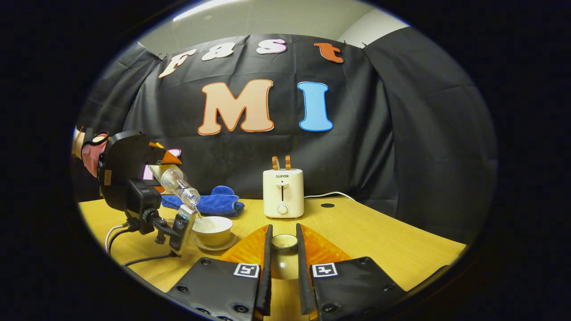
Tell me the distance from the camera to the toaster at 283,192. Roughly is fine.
Approx. 16 inches.

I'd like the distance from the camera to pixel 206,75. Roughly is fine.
Approx. 24 inches.

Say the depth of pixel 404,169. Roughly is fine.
Approx. 20 inches.

